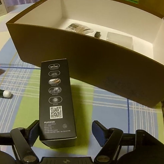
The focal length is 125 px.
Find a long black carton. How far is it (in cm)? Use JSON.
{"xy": [57, 97], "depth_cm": 14.8}
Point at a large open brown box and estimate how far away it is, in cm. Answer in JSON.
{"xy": [100, 64], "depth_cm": 20.0}
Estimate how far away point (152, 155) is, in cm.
5.1
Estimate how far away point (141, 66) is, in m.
0.159
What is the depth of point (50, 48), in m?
0.220
